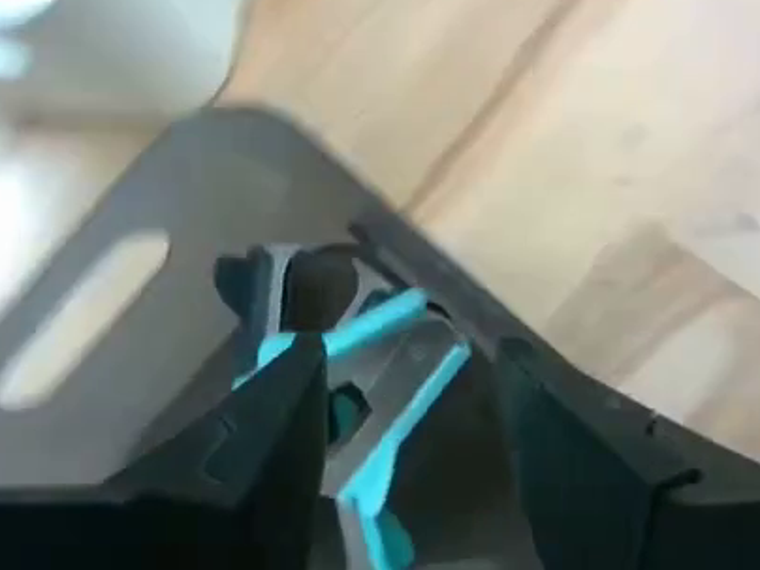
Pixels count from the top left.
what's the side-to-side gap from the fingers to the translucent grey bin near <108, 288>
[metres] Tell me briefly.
Should be 0.104 meters left.
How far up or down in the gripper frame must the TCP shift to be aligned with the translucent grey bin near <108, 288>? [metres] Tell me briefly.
It's 0.034 meters down.
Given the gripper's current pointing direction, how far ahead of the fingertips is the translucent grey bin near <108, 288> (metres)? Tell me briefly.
I'd say 0.113 meters.
